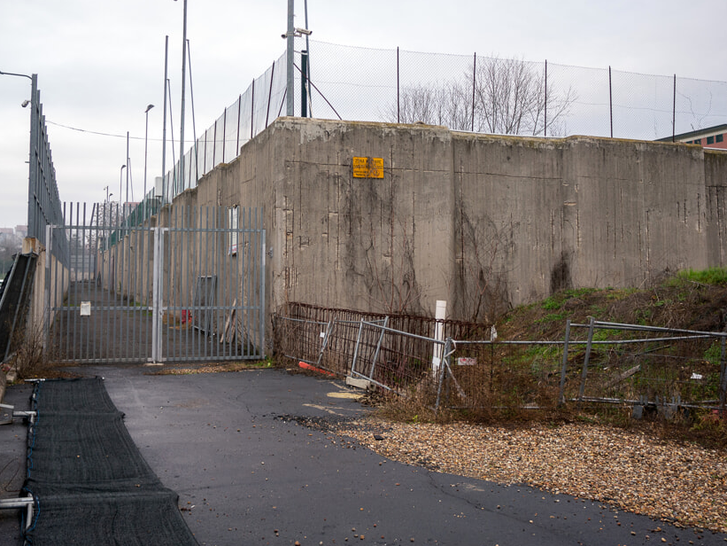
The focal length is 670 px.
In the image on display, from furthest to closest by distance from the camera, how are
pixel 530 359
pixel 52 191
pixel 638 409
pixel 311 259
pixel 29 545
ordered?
1. pixel 52 191
2. pixel 311 259
3. pixel 530 359
4. pixel 638 409
5. pixel 29 545

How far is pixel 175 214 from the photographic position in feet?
78.7

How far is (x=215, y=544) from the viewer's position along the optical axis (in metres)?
4.53

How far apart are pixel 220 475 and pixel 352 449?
1644mm

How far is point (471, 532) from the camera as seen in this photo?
16.2ft

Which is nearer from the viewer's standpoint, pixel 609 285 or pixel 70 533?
pixel 70 533

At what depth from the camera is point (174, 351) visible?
1567 cm

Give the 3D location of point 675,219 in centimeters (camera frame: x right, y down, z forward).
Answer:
(888, -153, 1974)

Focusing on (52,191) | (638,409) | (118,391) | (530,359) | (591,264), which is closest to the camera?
(638,409)

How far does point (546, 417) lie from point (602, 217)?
11520 millimetres

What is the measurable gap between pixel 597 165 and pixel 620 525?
50.1 feet

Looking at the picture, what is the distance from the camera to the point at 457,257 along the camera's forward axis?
678 inches

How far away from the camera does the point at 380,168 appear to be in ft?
53.0

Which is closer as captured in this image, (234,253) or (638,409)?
(638,409)

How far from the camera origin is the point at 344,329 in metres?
12.9

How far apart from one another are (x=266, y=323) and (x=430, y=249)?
447 centimetres

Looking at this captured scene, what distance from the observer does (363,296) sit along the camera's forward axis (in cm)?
1599

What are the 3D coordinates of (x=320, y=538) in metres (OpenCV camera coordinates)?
(-0.31, 1.88, 4.73)

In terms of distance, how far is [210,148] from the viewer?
25.3 m

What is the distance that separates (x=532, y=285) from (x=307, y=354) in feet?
23.4

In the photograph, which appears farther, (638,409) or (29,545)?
(638,409)

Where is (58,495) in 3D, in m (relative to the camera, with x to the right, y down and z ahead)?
(-2.42, 1.76, 5.15)

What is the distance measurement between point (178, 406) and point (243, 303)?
7.22m
